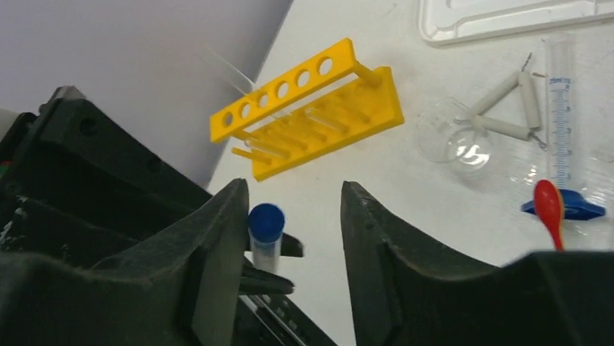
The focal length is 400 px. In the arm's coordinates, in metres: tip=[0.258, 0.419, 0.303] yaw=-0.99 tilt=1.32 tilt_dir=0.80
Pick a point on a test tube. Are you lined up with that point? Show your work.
Test tube: pixel (266, 216)
Going straight down, the gripper lands at: (503, 248)
Error right in the image ≈ -0.008 m
Error up in the image ≈ -0.012 m (as if seen from straight overhead; perspective puts the point's pixel above the landing spot)
Image right, in the arm's axes = (cos(yaw), sin(yaw)) = (cos(-0.99), sin(-0.99)) = (0.549, -0.836)
Image up, in the arm's axes = (-sin(yaw), cos(yaw)) = (0.836, 0.549)
Move = error right × image right + error up × image up = -0.008 × (0.549, -0.836) + (-0.012) × (0.836, 0.549) = (-0.014, 0.000) m
New position = tip + move = (0.258, 0.419) + (-0.014, 0.000) = (0.244, 0.419) m
Distance to move = √((-0.014)² + 0.000²) = 0.014 m
Lined up (within 0.02 m)? 0.014 < 0.02, so yes
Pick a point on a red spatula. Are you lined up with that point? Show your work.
Red spatula: pixel (547, 198)
Going straight down, the gripper lands at: (503, 248)
Error right in the image ≈ 0.050 m
Error up in the image ≈ 0.028 m
Image right, in the arm's axes = (cos(yaw), sin(yaw)) = (cos(-0.99), sin(-0.99)) = (0.549, -0.836)
Image up, in the arm's axes = (-sin(yaw), cos(yaw)) = (0.836, 0.549)
Move = error right × image right + error up × image up = 0.050 × (0.549, -0.836) + 0.028 × (0.836, 0.549) = (0.051, -0.026) m
New position = tip + move = (0.258, 0.419) + (0.051, -0.026) = (0.309, 0.393) m
Distance to move = √(0.051² + (-0.026)²) = 0.057 m
Lined up (within 0.02 m)? 0.057 ≥ 0.02, so no
